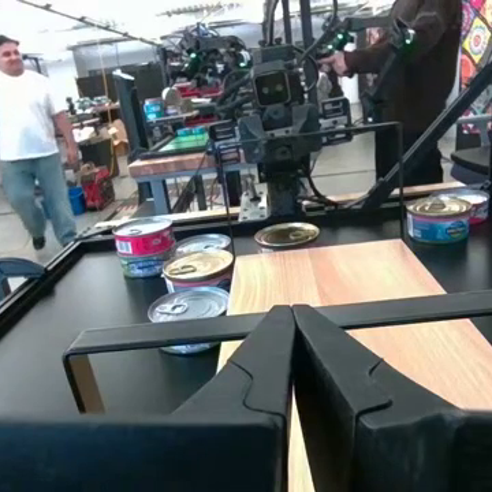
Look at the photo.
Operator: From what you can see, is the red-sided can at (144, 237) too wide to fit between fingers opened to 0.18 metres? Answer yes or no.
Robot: no
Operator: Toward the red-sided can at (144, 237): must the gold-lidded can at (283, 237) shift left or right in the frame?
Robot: left
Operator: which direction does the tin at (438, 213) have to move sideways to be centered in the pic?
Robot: left
